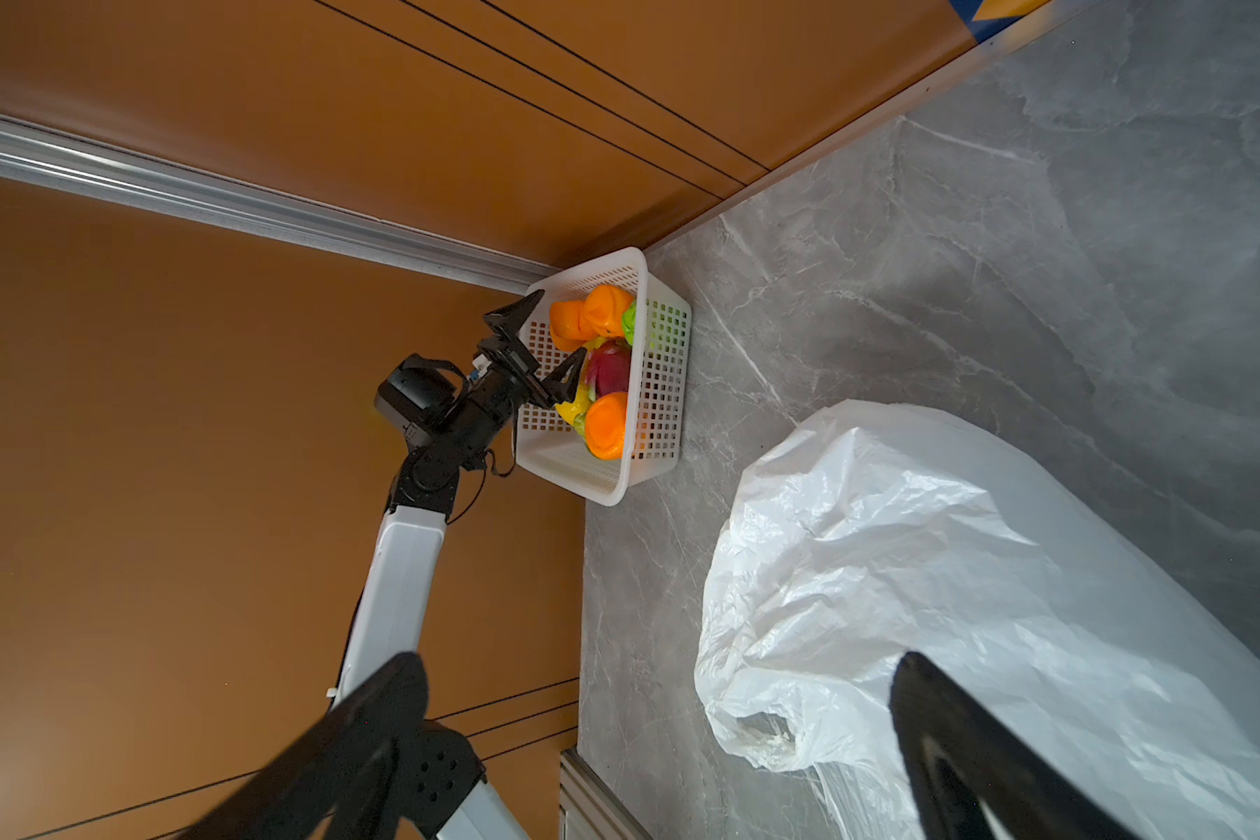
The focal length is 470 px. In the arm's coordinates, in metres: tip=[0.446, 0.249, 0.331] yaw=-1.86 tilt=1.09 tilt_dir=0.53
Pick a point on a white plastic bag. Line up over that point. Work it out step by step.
White plastic bag: pixel (903, 537)
Going straight down, the gripper lands at: (996, 581)
Error right in the image ≈ -0.039 m
Error up in the image ≈ 0.015 m
Image right, in the arm's axes = (cos(yaw), sin(yaw)) = (cos(-1.86), sin(-1.86)) = (-0.285, -0.958)
Image up, in the arm's axes = (-sin(yaw), cos(yaw)) = (0.958, -0.285)
Move = error right · image right + error up · image up = -0.039 · (-0.285, -0.958) + 0.015 · (0.958, -0.285) = (0.025, 0.033) m
Target = tip + move = (0.446, 0.249) + (0.025, 0.033) = (0.471, 0.282) m
Distance to move = √(0.025² + 0.033²) = 0.041 m
Lined up before moving (within 0.02 m)? 0.041 ≥ 0.02, so no
